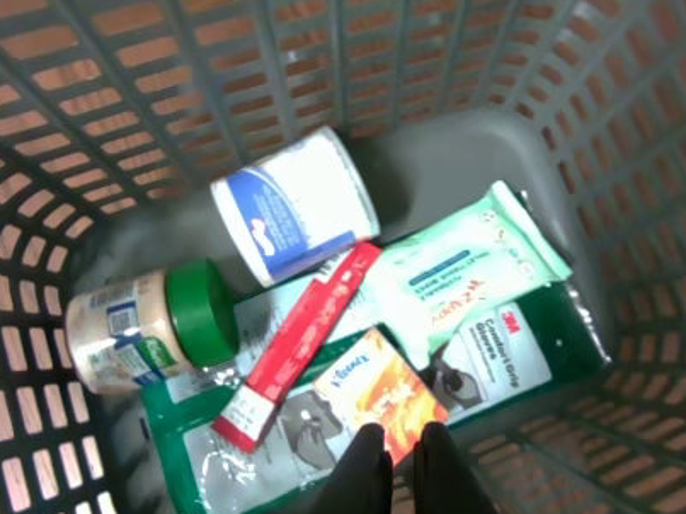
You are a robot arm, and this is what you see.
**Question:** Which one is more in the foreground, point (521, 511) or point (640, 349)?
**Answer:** point (521, 511)

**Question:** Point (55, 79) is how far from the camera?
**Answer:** 10.2in

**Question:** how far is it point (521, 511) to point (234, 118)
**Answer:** 10.4in

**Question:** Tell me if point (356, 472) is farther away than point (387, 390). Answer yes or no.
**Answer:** no

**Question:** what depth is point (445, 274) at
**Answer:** 14.5in

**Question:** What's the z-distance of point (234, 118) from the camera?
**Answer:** 13.2in

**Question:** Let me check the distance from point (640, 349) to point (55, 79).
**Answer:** 14.5in

